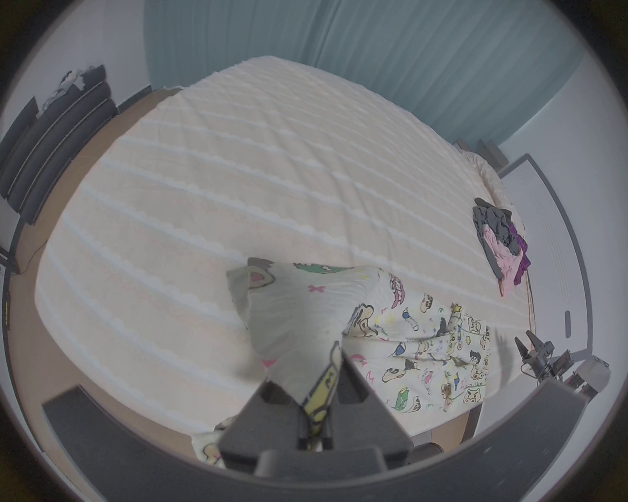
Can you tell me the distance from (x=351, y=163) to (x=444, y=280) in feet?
1.129

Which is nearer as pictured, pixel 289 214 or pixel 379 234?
pixel 289 214

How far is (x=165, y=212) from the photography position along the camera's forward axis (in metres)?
0.202

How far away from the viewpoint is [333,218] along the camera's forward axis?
28.6cm

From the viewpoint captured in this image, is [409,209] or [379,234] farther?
[409,209]

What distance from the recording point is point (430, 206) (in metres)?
0.410

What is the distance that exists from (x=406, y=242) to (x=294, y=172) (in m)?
0.263

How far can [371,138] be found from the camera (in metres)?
0.447

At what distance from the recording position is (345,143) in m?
0.390

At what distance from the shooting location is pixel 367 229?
302 millimetres

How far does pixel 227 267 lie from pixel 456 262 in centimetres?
51.0

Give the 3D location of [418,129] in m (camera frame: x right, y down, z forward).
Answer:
(0.559, -0.648, 0.687)

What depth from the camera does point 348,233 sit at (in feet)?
0.934

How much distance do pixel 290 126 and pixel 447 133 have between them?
154.5 centimetres

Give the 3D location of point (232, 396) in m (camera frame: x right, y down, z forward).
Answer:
(-0.097, 0.174, 0.152)

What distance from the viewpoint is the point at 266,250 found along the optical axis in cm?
23.2

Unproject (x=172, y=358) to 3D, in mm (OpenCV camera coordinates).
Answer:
(-169, 129, 146)

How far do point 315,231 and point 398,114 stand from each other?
922 mm

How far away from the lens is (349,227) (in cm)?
29.1

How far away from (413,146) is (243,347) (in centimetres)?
80.8

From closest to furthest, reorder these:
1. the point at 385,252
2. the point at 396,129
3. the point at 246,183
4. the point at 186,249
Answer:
the point at 186,249 < the point at 246,183 < the point at 385,252 < the point at 396,129

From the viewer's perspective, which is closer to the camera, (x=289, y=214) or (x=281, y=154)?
(x=289, y=214)

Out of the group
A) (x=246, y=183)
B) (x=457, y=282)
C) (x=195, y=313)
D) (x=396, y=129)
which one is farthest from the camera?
(x=396, y=129)
